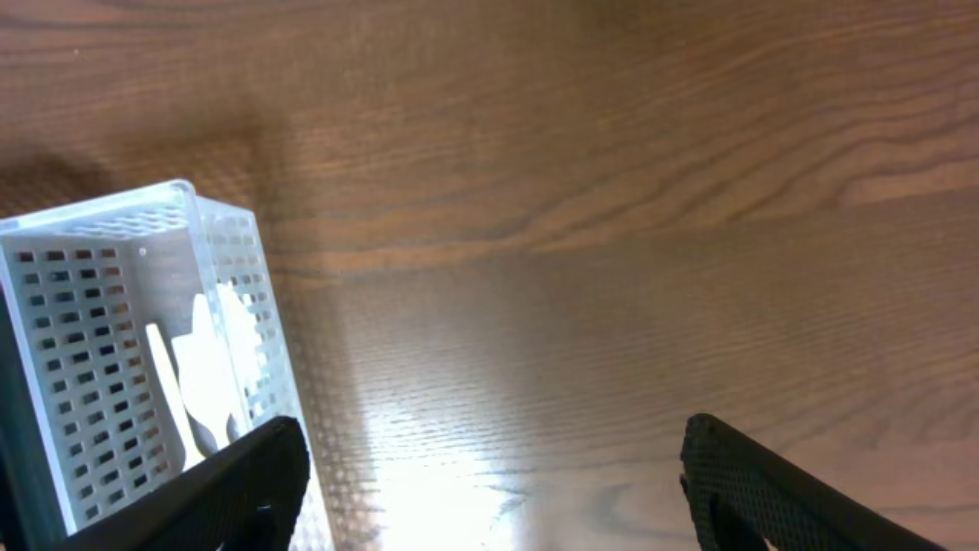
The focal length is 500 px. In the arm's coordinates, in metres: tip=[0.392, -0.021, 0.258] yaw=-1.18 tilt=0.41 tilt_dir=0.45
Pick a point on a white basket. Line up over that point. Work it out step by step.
White basket: pixel (110, 259)
Spot straight below the gripper: (496, 312)
Error right in the image ~ -0.277 m
Error up in the image ~ 0.037 m
Image right, in the arm's axes = (cos(yaw), sin(yaw)) = (cos(-1.18), sin(-1.18)) = (0.381, -0.925)
Image up, in the arm's axes = (-sin(yaw), cos(yaw)) = (0.925, 0.381)
Move = error right * image right + error up * image up = -0.277 * (0.381, -0.925) + 0.037 * (0.925, 0.381) = (-0.071, 0.270) m
New position = tip + move = (0.392, -0.021) + (-0.071, 0.270) = (0.321, 0.249) m
Distance to move = sqrt((-0.071)**2 + 0.270**2) = 0.279 m
Already lined up (within 0.02 m)? 0.279 >= 0.02, so no
